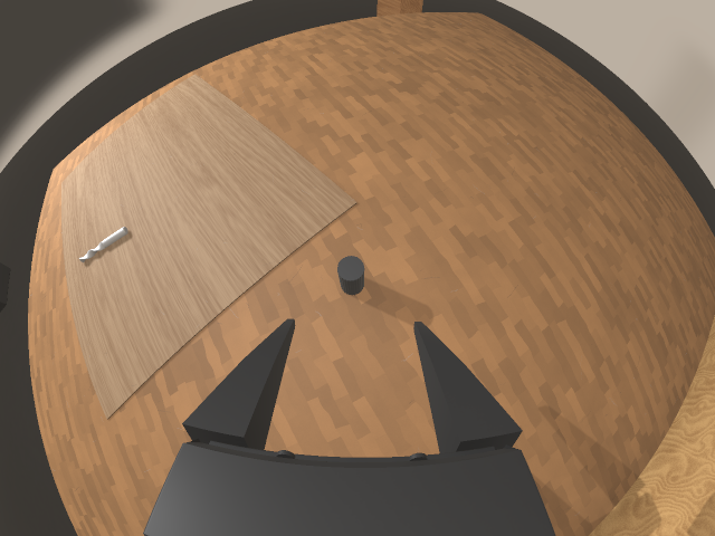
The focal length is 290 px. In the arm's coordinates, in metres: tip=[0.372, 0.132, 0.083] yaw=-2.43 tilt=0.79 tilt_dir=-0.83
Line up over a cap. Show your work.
Cap: at (351, 275)
Spot straight below the gripper: (357, 342)
Offset right in the picture ≈ -0.004 m
Offset up in the picture ≈ 0.040 m
Picture right, in the arm's axes = (cos(yaw), sin(yaw)) = (cos(-2.43), sin(-2.43)) = (-0.757, -0.653)
Picture up, in the arm's axes = (-sin(yaw), cos(yaw)) = (0.653, -0.757)
Move = offset right * picture right + offset up * picture up = -0.004 * (-0.757, -0.653) + 0.040 * (0.653, -0.757) = (0.029, -0.028) m
Goal = tip + move = (0.372, 0.132) + (0.029, -0.028) = (0.401, 0.104) m
Distance to move = sqrt(0.029^2 + (-0.028)^2) = 0.040 m
Lined up already (within 0.02 m)? 0.040 >= 0.02, so no
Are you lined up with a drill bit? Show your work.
Drill bit: at (105, 242)
Spot straight below the gripper: (357, 342)
Offset right in the picture ≈ -0.285 m
Offset up in the picture ≈ 0.083 m
Picture right, in the arm's axes = (cos(yaw), sin(yaw)) = (cos(-2.43), sin(-2.43)) = (-0.757, -0.653)
Picture up, in the arm's axes = (-sin(yaw), cos(yaw)) = (0.653, -0.757)
Move = offset right * picture right + offset up * picture up = -0.285 * (-0.757, -0.653) + 0.083 * (0.653, -0.757) = (0.270, 0.123) m
Goal = tip + move = (0.372, 0.132) + (0.270, 0.123) = (0.642, 0.255) m
Distance to move = sqrt(0.270^2 + 0.123^2) = 0.297 m
Lined up (within 0.02 m)? 0.297 >= 0.02, so no
